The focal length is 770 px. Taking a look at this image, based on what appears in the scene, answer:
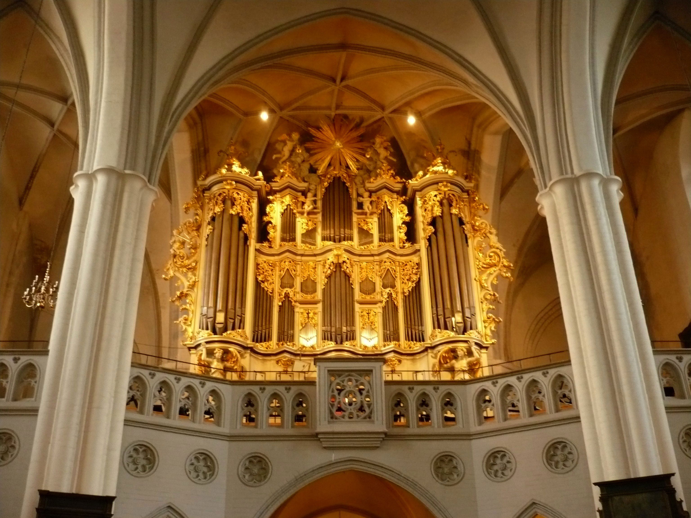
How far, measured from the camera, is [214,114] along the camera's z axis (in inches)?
727

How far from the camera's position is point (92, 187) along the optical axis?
12.3 meters

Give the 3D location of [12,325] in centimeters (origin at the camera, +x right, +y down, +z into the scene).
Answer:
(-744, 149, 1727)

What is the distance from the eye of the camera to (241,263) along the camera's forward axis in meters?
15.9

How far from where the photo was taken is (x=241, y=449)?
12.9 m

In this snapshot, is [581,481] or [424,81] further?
[424,81]

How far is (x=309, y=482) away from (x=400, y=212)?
671 centimetres

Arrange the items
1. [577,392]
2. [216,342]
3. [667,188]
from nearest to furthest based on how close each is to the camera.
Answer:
[577,392], [216,342], [667,188]

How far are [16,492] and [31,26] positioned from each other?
8.63m

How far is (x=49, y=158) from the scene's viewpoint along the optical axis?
17969mm

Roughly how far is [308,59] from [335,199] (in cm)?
319

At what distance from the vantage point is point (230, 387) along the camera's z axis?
13.5m

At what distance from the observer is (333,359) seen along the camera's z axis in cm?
1348

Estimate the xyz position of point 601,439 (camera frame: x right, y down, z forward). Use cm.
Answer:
(364, 257, 1102)

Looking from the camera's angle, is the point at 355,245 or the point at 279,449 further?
the point at 355,245

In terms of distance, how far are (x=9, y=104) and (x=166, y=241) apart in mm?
4854

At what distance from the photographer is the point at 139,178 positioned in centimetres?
1247

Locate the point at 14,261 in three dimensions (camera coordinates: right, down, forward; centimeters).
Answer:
(-759, 5, 1773)

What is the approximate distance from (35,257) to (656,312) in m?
14.6

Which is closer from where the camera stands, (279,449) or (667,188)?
(279,449)

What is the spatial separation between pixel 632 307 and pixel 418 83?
314 inches

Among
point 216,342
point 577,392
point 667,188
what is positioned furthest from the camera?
point 667,188

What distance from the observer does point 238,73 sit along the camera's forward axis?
51.2ft
